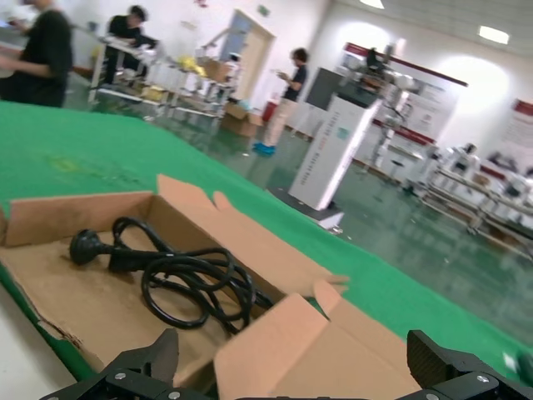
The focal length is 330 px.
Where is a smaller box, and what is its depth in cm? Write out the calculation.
Pixel: (239, 121)
Opposite edges: (225, 114), (256, 127)
Size in pixels = sqrt((256 - 225)^2 + (127 - 114)^2) = 34 px
Real size ≈ 58.2 cm
Depth = focal length * real size / size in pixels = 330 * 58.2 / 34 = 564.9 cm
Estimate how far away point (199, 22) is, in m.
5.579
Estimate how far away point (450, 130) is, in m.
6.036
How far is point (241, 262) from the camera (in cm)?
39.7
